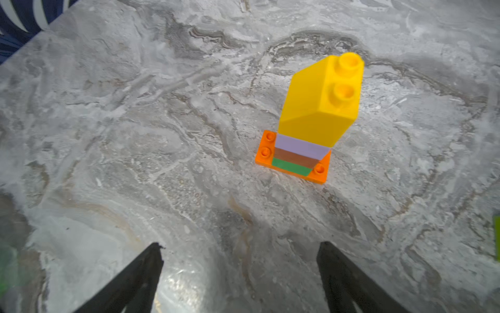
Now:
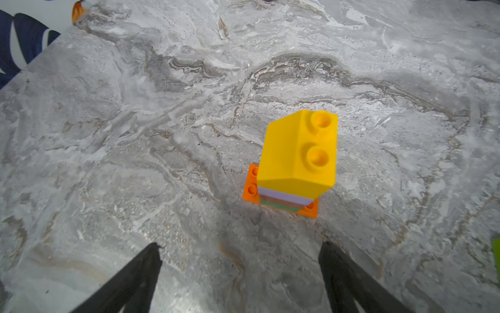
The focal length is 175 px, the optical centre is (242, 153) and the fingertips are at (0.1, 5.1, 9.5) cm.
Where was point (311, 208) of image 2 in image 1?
[321, 172]
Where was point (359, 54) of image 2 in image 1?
[381, 36]
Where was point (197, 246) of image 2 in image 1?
[208, 201]
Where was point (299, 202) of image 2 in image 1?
[313, 156]
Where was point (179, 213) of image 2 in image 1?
[193, 170]
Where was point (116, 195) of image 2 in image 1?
[134, 150]
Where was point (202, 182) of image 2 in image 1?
[217, 145]
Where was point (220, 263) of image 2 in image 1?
[230, 217]
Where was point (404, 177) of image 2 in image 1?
[414, 154]
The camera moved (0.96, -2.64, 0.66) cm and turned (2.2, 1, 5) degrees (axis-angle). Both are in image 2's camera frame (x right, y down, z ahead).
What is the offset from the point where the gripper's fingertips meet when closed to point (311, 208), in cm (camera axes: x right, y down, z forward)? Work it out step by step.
Same point in image 1: (321, 172)
Lens distortion: small, but non-square pixels can throw off triangulation
Depth ≈ 14.4 cm
Right of the camera ≈ 5.7 cm
Down from the camera ≈ 4.2 cm
From the fingertips = (right, down, depth) - fingertips = (5.7, 4.2, 14.4) - (0.1, 5.1, 9.5) = (5.6, -0.9, 4.9) cm
Between the fingers? no
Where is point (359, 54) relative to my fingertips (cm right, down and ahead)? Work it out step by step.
Same point in image 1: (381, 36)
Lens distortion: small
Without the rotation = (381, 36) rotated by (-2.2, -1, -5) degrees = (363, 36)
Parallax in y = 36 - 54 = -18 px
Pixels from centre = 36 - 153 = -117 px
Depth = (focal length × move down - pixels from centre × move ahead) / parallax = (175 × (-2.64) - (-117) × 0.66) / (-18) = (-462 - (-77.22)) / (-18) = -384.78 / (-18) = 21.4 cm
Right of the camera ≈ 14.4 cm
Down from the camera ≈ -11.2 cm
From the fingertips = (right, down, depth) - fingertips = (14.4, -11.2, 21.4) - (0.1, 5.1, 9.5) = (14.3, -16.3, 11.9) cm
Between the fingers? no
